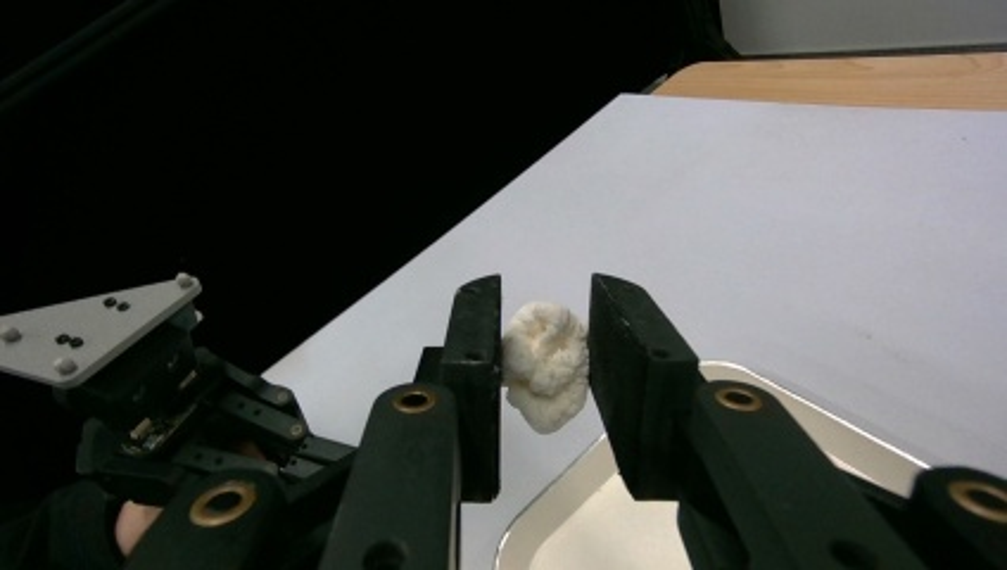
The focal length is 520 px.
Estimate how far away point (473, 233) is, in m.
0.513
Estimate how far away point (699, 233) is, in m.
0.346
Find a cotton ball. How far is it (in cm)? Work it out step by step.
Location: (542, 338)
Edges: (545, 302), (545, 433)
Span in the image = 433 - 302 = 131 px
Physical span ≈ 2.4 cm
Depth = focal length * physical span / span in the image = 520 * 2.4 / 131 = 9.5 cm
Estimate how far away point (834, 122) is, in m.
0.362
